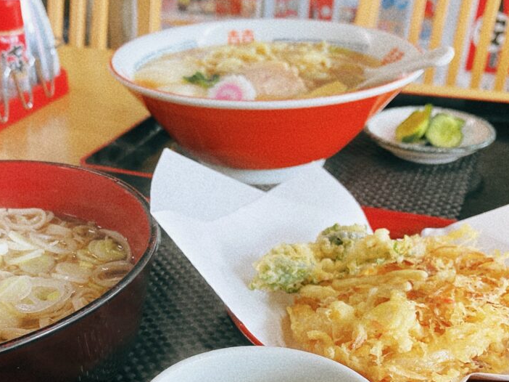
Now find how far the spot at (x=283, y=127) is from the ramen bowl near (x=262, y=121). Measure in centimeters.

The 3D distance between the ramen bowl near (x=262, y=121) and the spot at (x=283, y=127) comes to 1.4 cm.

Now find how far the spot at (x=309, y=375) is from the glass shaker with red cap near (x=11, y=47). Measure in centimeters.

The 3D distance between the glass shaker with red cap near (x=11, y=47) and the spot at (x=309, y=375) comes to 44.5 cm.

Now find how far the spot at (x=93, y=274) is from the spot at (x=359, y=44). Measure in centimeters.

The 3D distance between the spot at (x=359, y=44) and the spot at (x=93, y=274) comes to 32.2 cm.

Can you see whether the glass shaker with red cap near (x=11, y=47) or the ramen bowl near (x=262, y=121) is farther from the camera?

Of the two, the glass shaker with red cap near (x=11, y=47) and the ramen bowl near (x=262, y=121), the farther is the glass shaker with red cap.

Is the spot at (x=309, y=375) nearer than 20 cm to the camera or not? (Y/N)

N

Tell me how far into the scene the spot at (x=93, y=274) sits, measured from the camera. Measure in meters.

The range from the camera to the spot at (x=93, y=274) is 0.451 m.

